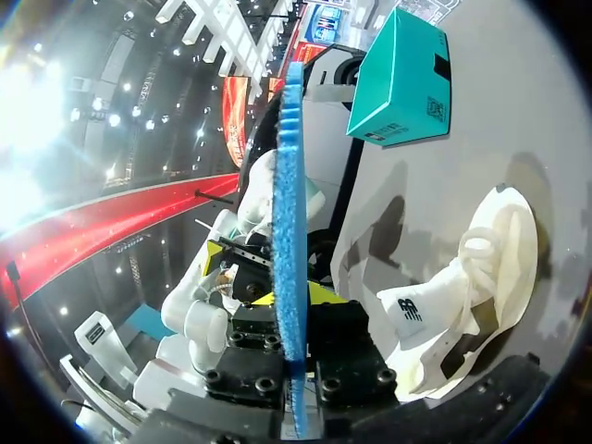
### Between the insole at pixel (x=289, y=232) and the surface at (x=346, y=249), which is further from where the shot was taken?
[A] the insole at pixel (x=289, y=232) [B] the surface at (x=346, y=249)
B

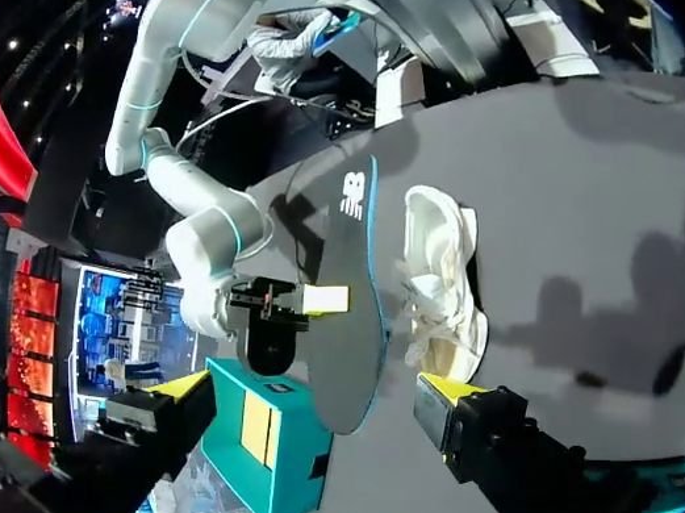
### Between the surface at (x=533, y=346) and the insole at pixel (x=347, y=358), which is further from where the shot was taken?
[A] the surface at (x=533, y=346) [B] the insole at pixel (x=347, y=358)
A

